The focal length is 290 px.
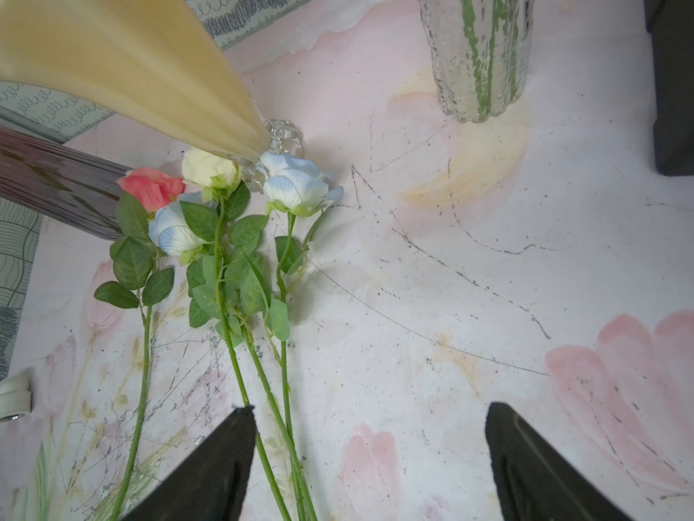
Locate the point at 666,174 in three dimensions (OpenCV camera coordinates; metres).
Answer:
(0.229, -0.057, 0.191)

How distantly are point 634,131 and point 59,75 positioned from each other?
39.7cm

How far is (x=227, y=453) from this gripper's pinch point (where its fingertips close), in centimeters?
4.2

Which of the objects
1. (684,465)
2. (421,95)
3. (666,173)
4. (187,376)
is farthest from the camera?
(187,376)

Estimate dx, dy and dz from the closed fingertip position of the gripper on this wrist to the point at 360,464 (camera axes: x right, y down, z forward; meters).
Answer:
(0.004, 0.113, 0.155)

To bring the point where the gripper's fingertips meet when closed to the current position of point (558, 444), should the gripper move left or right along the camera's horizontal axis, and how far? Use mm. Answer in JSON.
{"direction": "right", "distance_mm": 139}

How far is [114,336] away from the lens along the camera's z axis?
1.433 feet

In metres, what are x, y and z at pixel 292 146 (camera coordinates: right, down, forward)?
(-0.063, -0.126, 0.349)

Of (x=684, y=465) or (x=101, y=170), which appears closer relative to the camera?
(x=684, y=465)

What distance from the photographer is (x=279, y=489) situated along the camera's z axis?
0.915 feet

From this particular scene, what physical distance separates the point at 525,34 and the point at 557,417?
0.834 ft

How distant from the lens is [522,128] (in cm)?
24.6

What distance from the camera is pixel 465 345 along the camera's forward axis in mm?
232

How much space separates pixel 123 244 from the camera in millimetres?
380

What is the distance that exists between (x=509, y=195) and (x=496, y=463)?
0.211 metres

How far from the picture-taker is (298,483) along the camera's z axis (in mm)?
258

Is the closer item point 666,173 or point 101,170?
point 666,173

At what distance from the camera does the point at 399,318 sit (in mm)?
261

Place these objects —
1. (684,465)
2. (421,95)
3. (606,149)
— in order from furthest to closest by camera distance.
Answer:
(421,95) > (606,149) > (684,465)

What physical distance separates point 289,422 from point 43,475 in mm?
420

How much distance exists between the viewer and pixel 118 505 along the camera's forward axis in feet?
1.185

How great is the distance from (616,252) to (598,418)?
109mm

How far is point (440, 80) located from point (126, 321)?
0.485m

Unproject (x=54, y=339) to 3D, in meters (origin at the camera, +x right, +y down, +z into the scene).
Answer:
(-0.462, 0.117, 0.500)

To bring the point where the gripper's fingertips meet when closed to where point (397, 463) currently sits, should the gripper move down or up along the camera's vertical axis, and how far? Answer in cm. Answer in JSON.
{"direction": "down", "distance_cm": 10.5}

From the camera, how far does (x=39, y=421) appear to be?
468mm

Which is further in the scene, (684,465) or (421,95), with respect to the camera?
(421,95)
